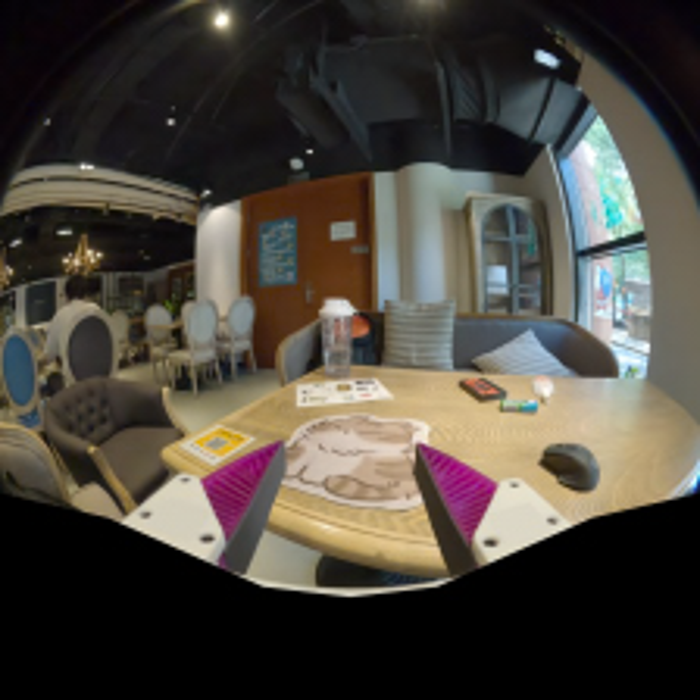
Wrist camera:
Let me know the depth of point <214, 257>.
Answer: Approximately 3.58 m
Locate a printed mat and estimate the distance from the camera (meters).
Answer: <351, 464>, 0.37 m
